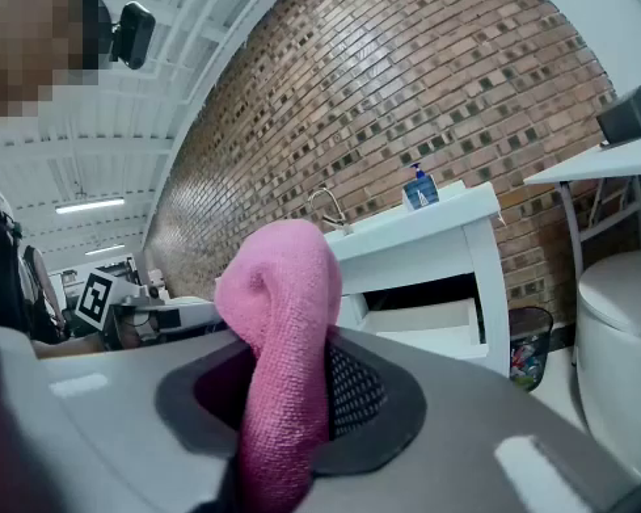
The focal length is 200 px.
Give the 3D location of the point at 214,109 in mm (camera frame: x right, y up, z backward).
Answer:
(-957, 1339, -1346)

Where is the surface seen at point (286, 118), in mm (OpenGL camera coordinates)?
(-188, 816, -989)

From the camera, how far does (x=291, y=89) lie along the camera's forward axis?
904 millimetres

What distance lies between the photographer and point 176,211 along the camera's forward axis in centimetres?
243.8

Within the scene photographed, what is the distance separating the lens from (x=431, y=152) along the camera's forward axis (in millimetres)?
680

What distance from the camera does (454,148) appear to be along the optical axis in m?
0.630

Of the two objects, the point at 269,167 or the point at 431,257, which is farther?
the point at 269,167

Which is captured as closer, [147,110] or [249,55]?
[249,55]

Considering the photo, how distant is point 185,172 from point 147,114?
0.962 metres

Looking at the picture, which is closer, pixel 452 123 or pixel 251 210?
pixel 452 123

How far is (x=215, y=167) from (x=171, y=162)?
149.3 centimetres

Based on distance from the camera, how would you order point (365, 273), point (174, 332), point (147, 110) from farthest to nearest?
point (147, 110)
point (365, 273)
point (174, 332)

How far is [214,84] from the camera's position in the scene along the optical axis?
1.257 metres

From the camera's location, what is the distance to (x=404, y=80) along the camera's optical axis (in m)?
0.620

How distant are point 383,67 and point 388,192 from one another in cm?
57.7

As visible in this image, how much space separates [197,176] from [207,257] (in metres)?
0.936

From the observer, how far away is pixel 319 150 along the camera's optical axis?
94.4 centimetres

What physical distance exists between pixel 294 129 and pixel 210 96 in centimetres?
123.5

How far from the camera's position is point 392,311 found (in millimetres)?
493

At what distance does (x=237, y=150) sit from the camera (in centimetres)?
129.9

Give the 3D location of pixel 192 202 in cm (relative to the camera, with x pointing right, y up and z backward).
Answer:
(-152.9, 61.5, -199.4)

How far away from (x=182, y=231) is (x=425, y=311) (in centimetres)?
298.7

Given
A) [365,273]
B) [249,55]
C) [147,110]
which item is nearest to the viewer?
[365,273]
